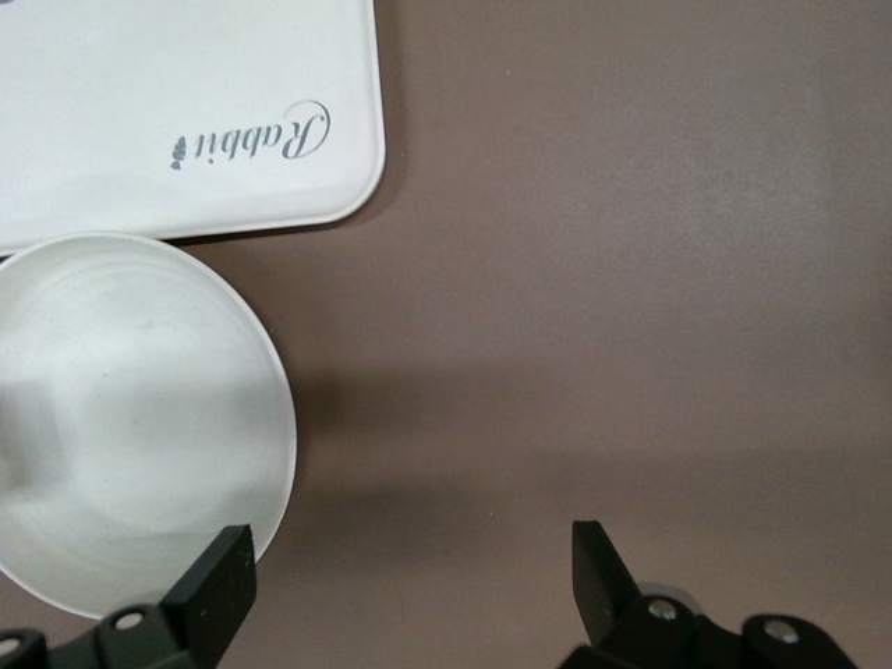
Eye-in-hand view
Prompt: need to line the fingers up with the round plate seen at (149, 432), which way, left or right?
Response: left

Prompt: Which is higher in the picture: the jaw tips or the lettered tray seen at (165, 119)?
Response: the lettered tray seen at (165, 119)

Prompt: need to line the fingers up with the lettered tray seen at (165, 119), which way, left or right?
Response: left

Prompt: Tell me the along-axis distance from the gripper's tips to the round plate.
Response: about 5.0 inches

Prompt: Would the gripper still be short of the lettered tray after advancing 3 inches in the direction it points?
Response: yes

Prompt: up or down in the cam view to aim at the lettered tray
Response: up

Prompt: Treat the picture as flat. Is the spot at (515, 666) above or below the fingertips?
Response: below

